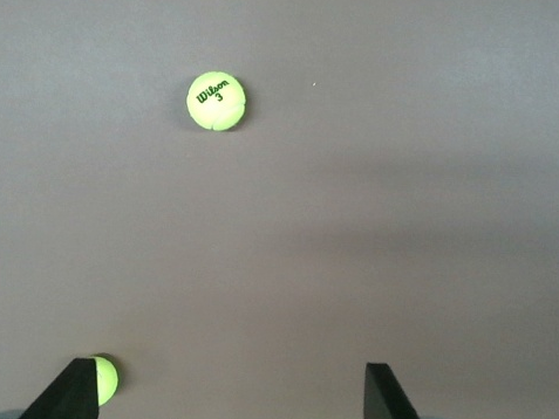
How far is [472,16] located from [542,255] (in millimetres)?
332

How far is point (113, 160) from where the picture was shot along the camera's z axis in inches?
23.06

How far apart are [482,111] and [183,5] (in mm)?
399

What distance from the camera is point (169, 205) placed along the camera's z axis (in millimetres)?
601

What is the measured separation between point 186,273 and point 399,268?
29.2 cm

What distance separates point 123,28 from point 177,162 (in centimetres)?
17.6

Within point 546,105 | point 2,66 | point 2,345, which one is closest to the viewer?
point 2,66

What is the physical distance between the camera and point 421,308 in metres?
0.645

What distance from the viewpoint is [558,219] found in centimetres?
62.5

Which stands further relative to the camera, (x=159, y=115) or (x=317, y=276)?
(x=317, y=276)

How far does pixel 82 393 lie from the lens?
0.137 metres

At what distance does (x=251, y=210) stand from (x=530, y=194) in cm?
37.3

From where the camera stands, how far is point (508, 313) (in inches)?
25.64

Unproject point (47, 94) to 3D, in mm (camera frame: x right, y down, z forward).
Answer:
(-296, -147, 565)

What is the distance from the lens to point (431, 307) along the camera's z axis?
0.645 m

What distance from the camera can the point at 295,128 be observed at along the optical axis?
587 millimetres

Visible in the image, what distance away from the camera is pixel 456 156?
60.3 centimetres

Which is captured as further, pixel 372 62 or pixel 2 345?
pixel 2 345

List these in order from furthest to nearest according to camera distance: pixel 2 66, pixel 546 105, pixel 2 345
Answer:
pixel 2 345 > pixel 546 105 > pixel 2 66

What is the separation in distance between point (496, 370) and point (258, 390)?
0.349m

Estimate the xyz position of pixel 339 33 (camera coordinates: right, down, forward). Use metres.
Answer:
(0.073, -0.217, 0.565)

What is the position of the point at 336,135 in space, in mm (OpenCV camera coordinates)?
(73, -96, 591)

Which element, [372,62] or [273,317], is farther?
[273,317]
